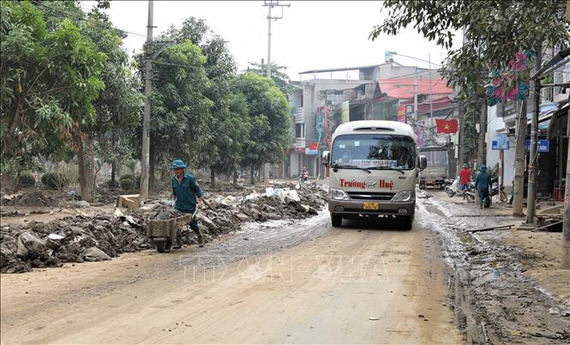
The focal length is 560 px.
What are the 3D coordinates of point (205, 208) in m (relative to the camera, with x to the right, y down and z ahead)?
(-2.27, 1.04, 15.87)

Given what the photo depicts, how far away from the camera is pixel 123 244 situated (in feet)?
36.0

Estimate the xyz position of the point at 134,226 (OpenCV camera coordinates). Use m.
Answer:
(-3.29, 1.17, 12.14)

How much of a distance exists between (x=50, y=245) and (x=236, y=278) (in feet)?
11.5

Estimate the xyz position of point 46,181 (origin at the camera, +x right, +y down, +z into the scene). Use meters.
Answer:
(-13.01, 0.49, 30.42)

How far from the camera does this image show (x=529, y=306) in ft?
23.0

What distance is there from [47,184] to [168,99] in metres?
9.64

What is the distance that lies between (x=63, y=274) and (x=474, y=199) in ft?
74.1

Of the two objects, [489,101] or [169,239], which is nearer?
[169,239]

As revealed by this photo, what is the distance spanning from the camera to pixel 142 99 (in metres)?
23.1

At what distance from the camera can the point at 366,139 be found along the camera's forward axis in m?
15.2

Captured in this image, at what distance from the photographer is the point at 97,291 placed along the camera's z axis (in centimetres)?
710

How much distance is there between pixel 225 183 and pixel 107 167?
9648 mm

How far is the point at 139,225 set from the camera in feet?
40.1

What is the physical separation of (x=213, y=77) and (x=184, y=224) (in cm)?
2085

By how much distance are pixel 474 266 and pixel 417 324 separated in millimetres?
4760

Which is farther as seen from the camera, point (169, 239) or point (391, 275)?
point (169, 239)

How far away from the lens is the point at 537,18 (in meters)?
10.3

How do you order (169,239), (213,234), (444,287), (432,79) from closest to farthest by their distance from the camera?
1. (444,287)
2. (169,239)
3. (213,234)
4. (432,79)

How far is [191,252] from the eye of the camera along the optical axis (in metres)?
10.6

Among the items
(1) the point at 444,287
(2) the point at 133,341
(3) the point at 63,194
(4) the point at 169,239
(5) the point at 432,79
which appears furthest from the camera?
(5) the point at 432,79

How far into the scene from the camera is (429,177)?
1638 inches
